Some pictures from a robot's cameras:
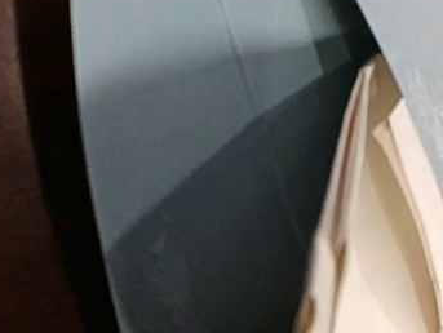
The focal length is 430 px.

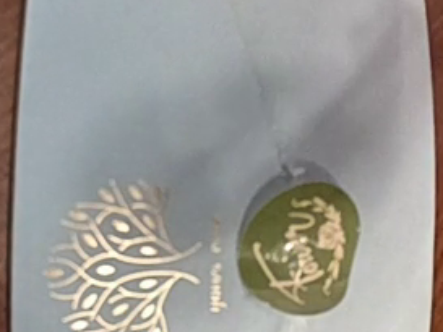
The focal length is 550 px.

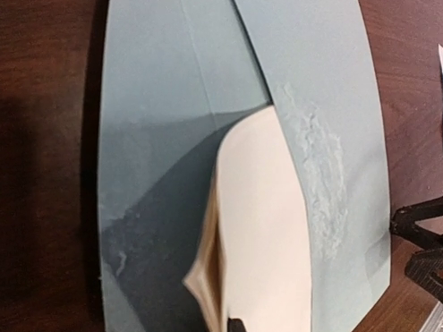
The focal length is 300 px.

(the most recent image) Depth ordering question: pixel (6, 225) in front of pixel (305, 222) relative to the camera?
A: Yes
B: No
A: Yes
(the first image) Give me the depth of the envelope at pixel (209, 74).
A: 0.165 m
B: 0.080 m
B: 0.080 m
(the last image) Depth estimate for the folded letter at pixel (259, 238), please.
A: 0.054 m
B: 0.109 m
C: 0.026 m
B: 0.109 m
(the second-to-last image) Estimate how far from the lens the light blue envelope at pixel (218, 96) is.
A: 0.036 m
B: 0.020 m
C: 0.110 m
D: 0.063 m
C: 0.110 m
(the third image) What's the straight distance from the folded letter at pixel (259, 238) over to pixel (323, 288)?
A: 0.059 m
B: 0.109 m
A: 0.059 m
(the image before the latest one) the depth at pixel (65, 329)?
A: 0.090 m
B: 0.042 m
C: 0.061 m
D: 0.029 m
A: 0.090 m
